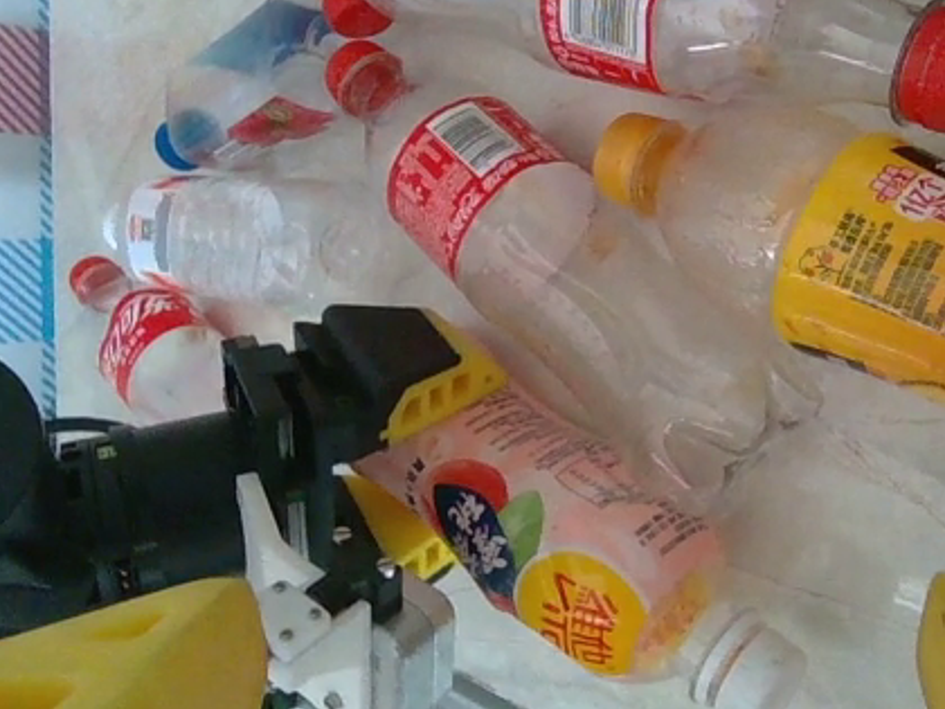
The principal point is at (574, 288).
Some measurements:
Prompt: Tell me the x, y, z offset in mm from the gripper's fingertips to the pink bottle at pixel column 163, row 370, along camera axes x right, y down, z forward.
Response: (-221, 8, 378)

